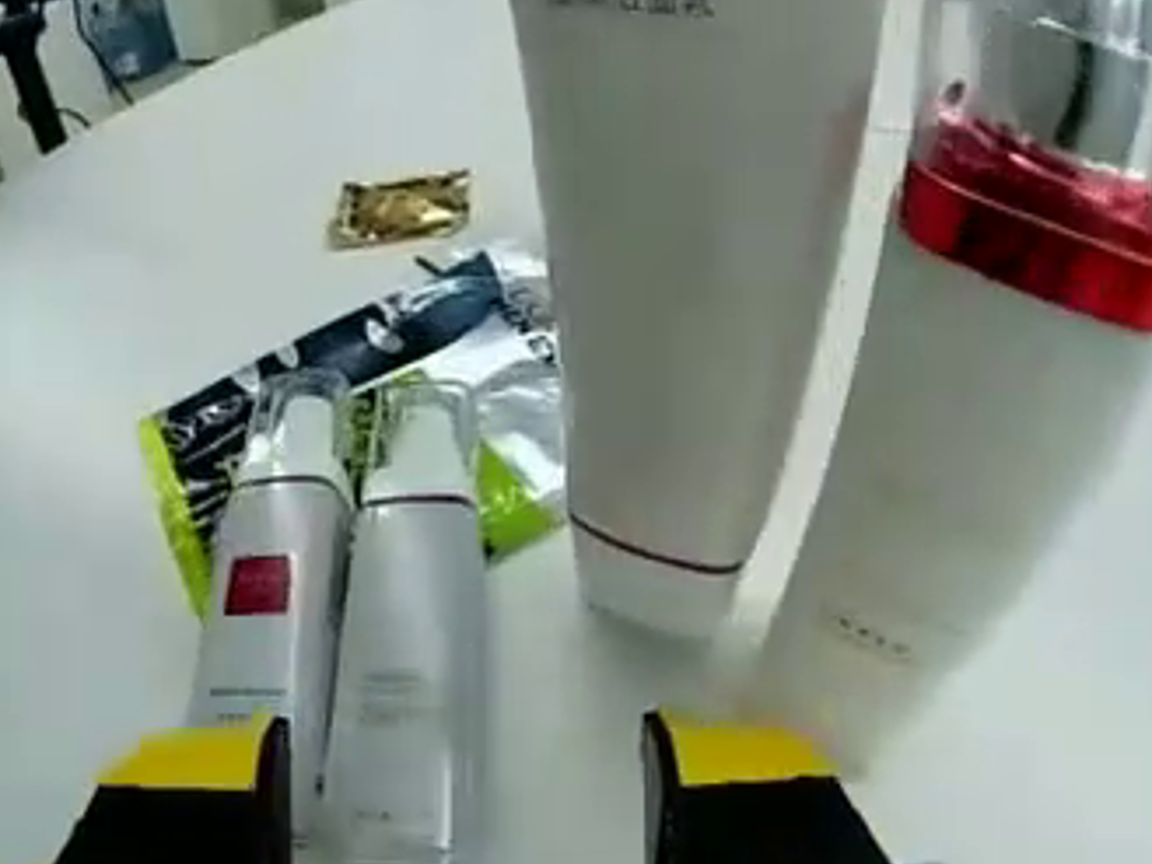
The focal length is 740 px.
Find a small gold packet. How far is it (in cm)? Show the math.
Pixel: (418, 208)
Endpoints: (334, 217), (466, 201)
Span in the image = √((466 − 334)² + (217 − 201)²) = 133 px
True span ≈ 6.3 cm
Distance from the camera = focal length × true span / span in the image = 740 × 6.3 / 133 = 35.1 cm
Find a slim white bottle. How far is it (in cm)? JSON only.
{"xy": [278, 547], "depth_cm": 16.1}
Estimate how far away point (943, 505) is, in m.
0.082
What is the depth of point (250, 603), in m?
0.151
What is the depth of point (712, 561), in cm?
14.0
